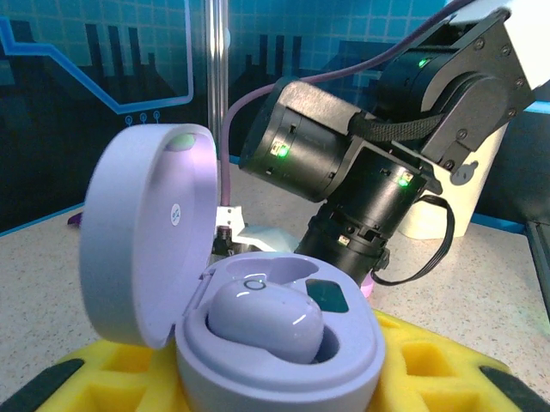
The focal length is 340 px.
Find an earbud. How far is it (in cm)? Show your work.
Location: (271, 317)
Opposite edges: (213, 297), (323, 336)
Size in the image = √((323 - 213)² + (336 - 297)²) = 117 px
Real size ≈ 2.0 cm
Depth = focal length · real size / size in the image = 340 · 2.0 / 117 = 5.8 cm
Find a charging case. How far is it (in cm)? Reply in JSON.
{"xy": [149, 282], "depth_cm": 6.3}
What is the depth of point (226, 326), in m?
0.06
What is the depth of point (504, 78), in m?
0.19
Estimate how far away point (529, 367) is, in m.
0.33
